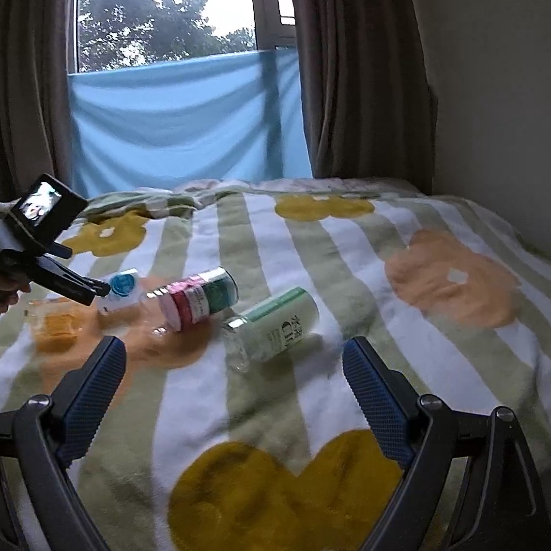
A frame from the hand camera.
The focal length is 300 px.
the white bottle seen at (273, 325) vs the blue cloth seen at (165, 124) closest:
the white bottle
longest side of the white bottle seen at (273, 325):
11.9 cm
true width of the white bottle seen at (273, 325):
5.9 cm
